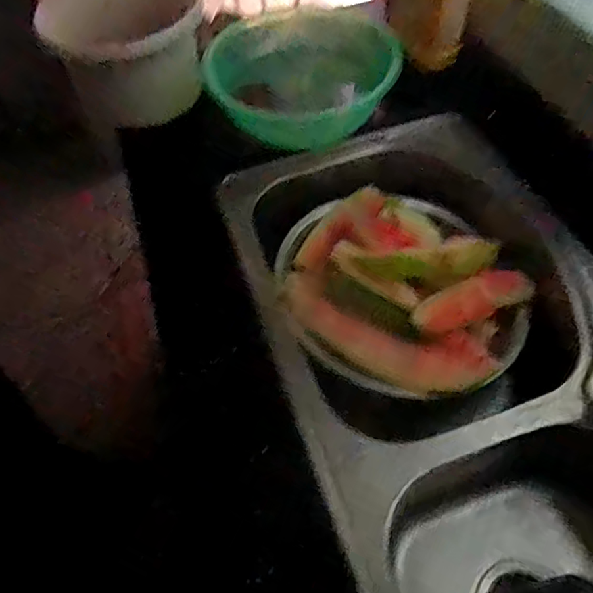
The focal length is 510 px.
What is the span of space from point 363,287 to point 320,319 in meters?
0.07

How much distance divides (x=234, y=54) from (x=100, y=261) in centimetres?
40.1

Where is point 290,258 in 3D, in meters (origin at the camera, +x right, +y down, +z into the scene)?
(-0.008, -0.058, 0.771)

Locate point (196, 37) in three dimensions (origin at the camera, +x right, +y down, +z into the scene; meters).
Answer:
(-0.163, -0.421, 0.824)

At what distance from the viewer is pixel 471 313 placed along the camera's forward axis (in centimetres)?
66.1

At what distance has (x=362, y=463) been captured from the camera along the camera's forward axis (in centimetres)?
55.5

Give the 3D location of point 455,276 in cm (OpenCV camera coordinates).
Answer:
(21.9, -2.8, 70.1)

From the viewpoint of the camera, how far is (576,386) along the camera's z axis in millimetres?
580

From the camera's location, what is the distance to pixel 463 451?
1.805 feet

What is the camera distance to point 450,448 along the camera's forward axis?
21.77 inches

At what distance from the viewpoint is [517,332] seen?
69.1 cm

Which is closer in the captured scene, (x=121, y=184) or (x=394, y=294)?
(x=394, y=294)

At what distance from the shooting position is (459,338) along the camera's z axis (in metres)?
0.65

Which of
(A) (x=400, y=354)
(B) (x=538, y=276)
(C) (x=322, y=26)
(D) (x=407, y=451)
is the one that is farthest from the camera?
(C) (x=322, y=26)

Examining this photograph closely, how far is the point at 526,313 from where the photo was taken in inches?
28.07

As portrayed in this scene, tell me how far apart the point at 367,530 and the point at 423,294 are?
30.9 cm

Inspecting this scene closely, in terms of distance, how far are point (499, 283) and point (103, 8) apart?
0.73 m

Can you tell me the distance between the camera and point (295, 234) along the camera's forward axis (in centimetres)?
78.2

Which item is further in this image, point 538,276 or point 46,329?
point 538,276

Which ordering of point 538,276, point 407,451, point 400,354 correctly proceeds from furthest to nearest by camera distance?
point 538,276, point 400,354, point 407,451

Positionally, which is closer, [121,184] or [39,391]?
[39,391]

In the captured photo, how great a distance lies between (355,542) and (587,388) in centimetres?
31.1

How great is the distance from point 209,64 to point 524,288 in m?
0.57
